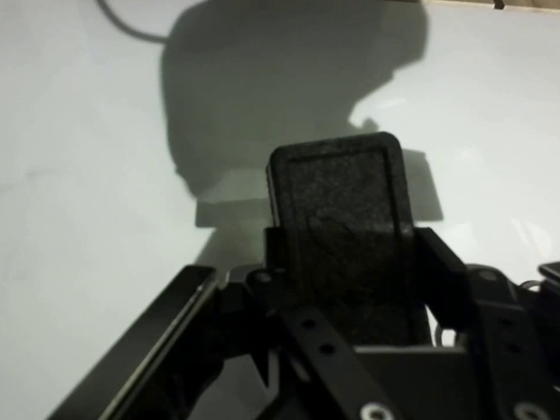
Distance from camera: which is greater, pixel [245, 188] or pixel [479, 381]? Pixel [245, 188].
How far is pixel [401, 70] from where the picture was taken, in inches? 15.9 in.
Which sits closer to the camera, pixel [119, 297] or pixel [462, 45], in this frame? Pixel [119, 297].
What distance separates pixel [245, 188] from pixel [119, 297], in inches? 4.3 in.
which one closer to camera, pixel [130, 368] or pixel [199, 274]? Pixel [130, 368].
